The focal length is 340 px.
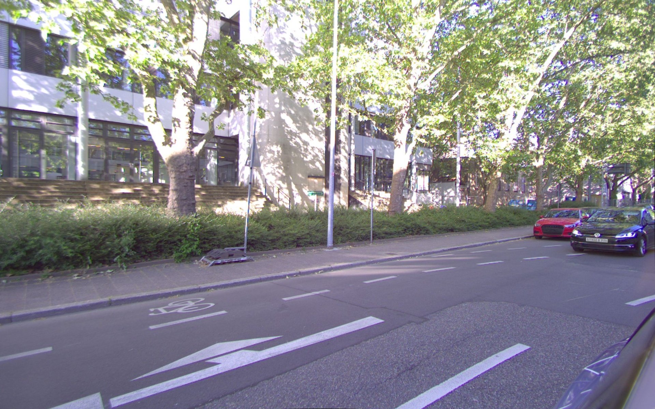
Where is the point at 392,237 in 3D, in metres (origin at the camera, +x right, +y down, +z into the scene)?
(2.60, 1.32, 12.73)

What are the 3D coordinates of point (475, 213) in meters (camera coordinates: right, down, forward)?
(8.24, 0.69, 18.38)

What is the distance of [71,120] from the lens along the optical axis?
57.4ft

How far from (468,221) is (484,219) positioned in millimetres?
1922

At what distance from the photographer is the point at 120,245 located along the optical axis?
23.0ft

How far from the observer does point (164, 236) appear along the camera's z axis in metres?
7.59

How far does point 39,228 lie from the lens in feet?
19.7

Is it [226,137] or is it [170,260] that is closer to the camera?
[170,260]

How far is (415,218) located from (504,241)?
12.7ft

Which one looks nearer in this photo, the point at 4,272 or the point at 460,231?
the point at 4,272

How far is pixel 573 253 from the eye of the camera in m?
10.3

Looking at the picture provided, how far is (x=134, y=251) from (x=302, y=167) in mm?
13499

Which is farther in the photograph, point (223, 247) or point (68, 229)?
point (223, 247)

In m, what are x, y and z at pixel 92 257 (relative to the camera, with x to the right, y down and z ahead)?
(-4.63, 1.09, 6.81)

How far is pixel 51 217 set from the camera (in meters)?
6.80

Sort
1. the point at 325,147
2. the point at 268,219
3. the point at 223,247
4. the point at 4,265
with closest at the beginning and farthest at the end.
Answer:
the point at 4,265, the point at 223,247, the point at 268,219, the point at 325,147

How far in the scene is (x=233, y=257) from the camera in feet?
26.2

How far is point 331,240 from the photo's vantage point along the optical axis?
34.6 ft

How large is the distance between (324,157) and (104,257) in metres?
15.3

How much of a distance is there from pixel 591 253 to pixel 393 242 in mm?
5903

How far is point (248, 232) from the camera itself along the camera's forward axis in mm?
9257

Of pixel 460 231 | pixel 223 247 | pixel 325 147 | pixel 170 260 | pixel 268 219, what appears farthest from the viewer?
pixel 325 147

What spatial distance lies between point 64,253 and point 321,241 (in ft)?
21.4
